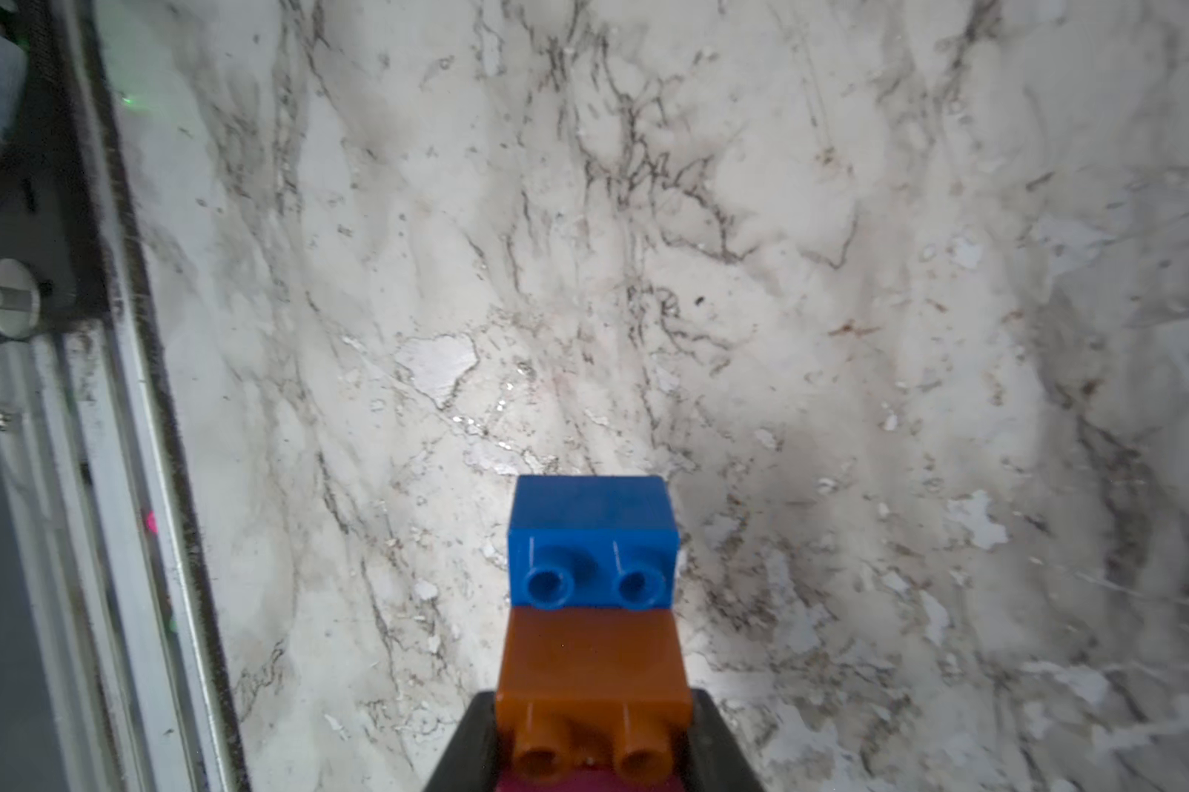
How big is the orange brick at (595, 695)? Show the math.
Physical span ≈ 2.9 cm
Opposite edges: (496, 693), (691, 697)
Span in the image = √((691 - 496)² + (697 - 693)²) = 195 px
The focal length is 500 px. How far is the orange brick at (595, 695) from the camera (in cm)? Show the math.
Distance = focal length × physical span / span in the image = 500 × 2.9 / 195 = 7.4 cm
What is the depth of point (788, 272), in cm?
14.3
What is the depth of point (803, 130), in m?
0.140
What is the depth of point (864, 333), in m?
0.139
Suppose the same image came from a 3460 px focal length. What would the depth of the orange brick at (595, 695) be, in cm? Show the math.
Distance = focal length × physical span / span in the image = 3460 × 2.9 / 195 = 51.5 cm
